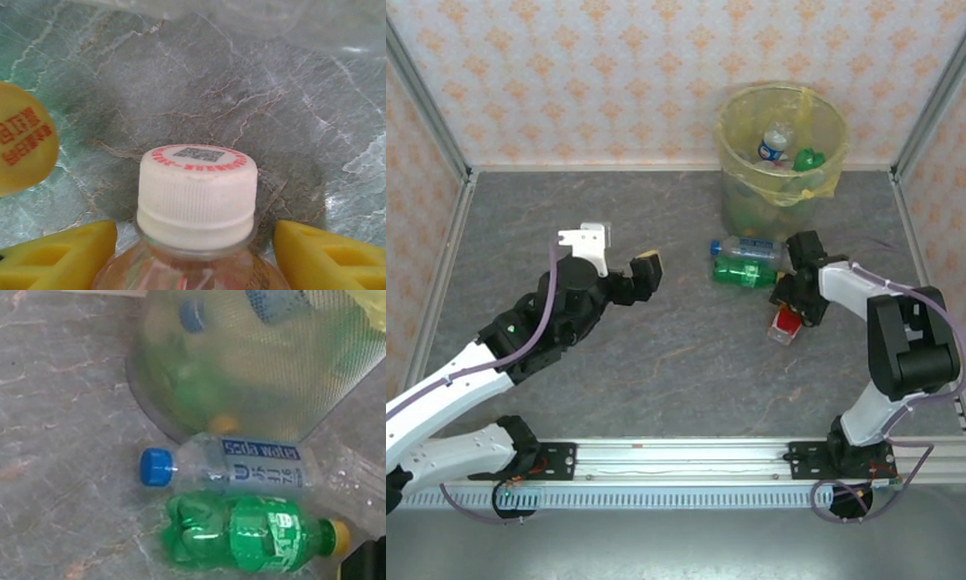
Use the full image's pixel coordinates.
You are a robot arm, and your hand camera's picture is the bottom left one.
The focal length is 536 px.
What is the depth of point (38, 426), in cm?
48.4
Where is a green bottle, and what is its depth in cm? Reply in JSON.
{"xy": [242, 535], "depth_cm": 40.7}
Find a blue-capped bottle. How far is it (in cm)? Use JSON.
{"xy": [250, 467], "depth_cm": 45.3}
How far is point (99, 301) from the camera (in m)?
0.640
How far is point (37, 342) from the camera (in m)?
0.558
